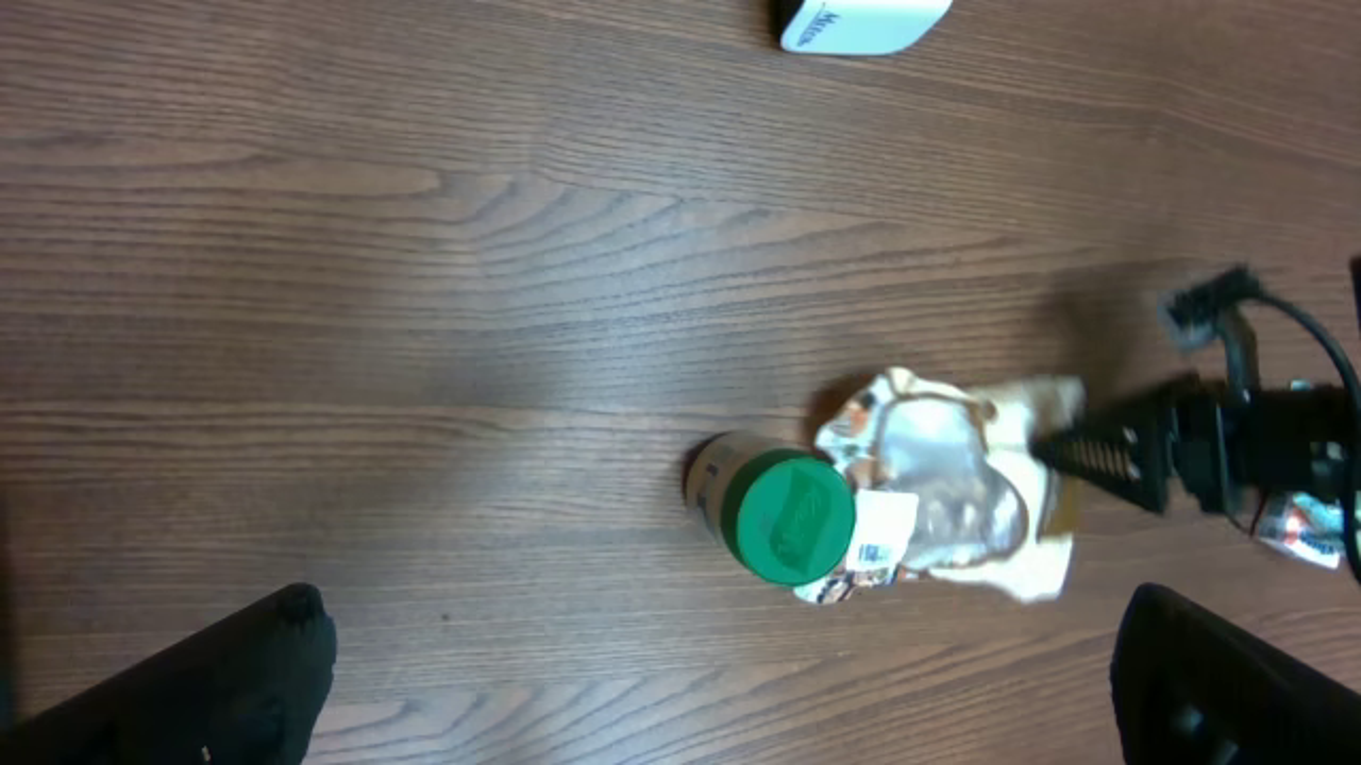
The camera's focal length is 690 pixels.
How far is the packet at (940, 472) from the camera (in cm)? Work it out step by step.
True size ≈ 12.9 cm
Edges: (934, 577), (946, 384)
Apparent size = √((946 − 934)² + (577 − 384)²) = 193 px
Distance = focal length × true size ÷ apparent size = 690 × 12.9 ÷ 193 = 46.1 cm
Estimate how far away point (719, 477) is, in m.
0.362
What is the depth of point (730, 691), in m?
0.432
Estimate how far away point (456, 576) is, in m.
0.377
